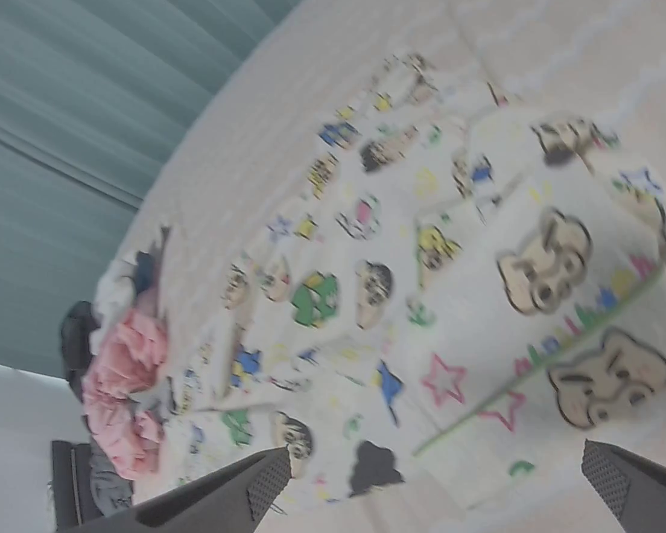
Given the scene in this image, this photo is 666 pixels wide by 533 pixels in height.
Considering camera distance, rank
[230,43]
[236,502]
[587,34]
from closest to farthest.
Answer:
[236,502], [587,34], [230,43]

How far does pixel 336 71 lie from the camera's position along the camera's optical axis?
17.54 inches

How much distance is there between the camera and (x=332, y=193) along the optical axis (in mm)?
310

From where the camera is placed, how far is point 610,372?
0.092 metres

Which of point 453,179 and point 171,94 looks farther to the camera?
point 171,94

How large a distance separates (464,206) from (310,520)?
0.888ft

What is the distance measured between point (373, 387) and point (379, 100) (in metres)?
0.288

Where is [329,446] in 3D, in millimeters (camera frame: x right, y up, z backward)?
(-8, -127, -205)

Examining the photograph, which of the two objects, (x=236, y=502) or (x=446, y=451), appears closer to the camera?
(x=236, y=502)

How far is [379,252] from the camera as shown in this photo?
0.237 metres

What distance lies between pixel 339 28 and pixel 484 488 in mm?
703

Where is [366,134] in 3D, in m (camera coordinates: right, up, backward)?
(0.028, 0.131, -0.303)

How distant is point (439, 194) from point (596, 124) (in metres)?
0.127

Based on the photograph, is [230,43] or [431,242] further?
[230,43]

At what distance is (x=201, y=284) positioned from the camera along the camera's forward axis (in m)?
0.489

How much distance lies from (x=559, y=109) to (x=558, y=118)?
0.152 ft

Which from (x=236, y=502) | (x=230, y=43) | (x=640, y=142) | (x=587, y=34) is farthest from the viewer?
(x=230, y=43)

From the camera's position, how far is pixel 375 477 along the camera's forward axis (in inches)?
6.76

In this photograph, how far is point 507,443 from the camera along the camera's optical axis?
0.119 meters

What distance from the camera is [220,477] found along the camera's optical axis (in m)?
0.068

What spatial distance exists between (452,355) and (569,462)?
0.087 m

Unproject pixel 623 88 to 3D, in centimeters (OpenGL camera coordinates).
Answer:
(19.6, 14.0, -14.5)

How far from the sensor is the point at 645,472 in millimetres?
37
